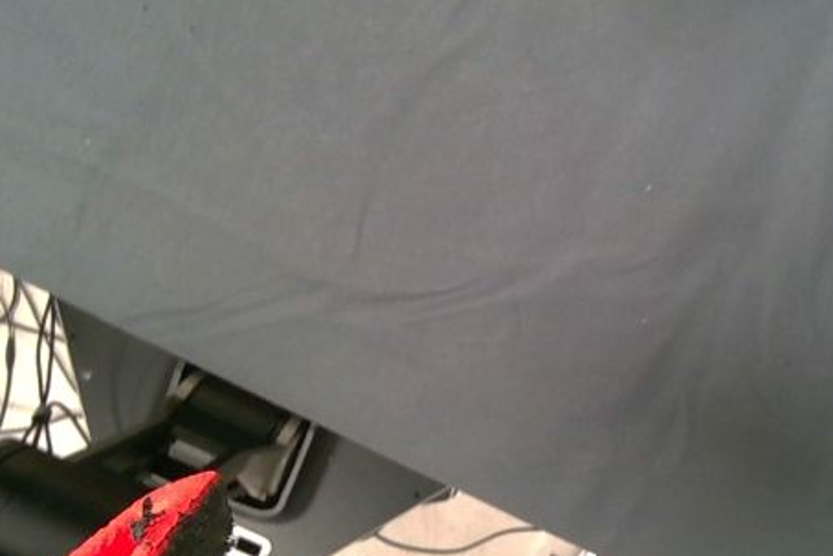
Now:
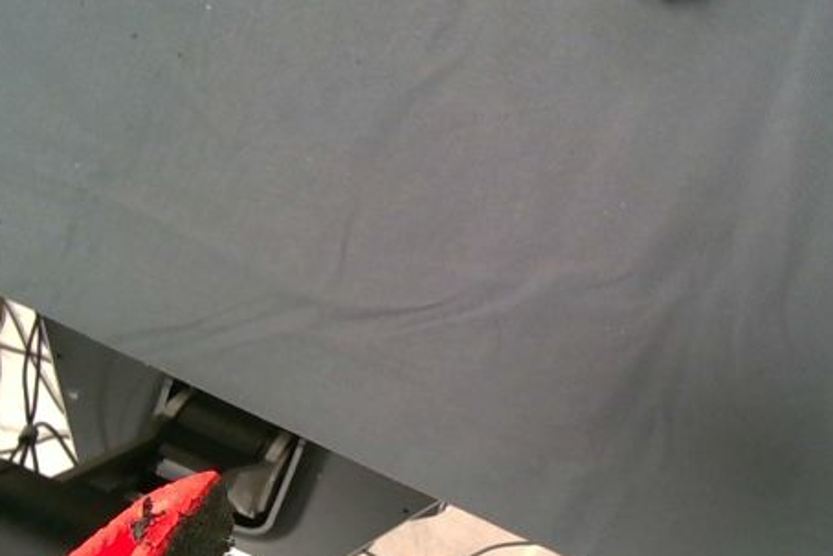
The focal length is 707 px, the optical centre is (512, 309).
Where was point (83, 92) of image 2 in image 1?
[93, 66]
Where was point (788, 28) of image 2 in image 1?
[826, 3]
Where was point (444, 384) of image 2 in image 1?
[461, 371]
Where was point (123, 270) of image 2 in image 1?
[134, 250]
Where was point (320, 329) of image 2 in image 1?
[334, 313]
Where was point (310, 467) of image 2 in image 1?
[322, 450]
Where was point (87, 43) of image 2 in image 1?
[97, 15]
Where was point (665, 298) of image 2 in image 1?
[690, 285]
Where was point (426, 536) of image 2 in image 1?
[436, 521]
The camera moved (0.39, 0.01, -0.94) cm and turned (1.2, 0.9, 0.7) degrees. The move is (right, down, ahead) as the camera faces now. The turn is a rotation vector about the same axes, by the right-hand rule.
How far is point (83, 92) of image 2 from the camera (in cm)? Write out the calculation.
Same point in image 1: (93, 66)
Lens distortion: small
With the camera's turn undone = (93, 66) rotated by (-1.2, -0.9, -0.7) degrees = (78, 85)
Parallax in y = 85 − 92 = -7 px, too small to triangulate
Estimated depth ≈ 29.7 cm
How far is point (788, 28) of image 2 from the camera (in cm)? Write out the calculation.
Same point in image 1: (826, 3)
Lens distortion: small
With the camera's turn undone = (826, 3) rotated by (-1.2, -0.9, -0.7) degrees = (807, 19)
Parallax in x = 807 − 788 = 19 px
Pixels from centre = 807 − 512 = 295 px
Depth = (focal length × move right − pixels from centre × move ahead) / parallax = (707 × 0.39 − 295 × (-0.94)) / 19 = (275.73 − (-277.3)) / 19 = 553.03 / 19 = 29.1 cm
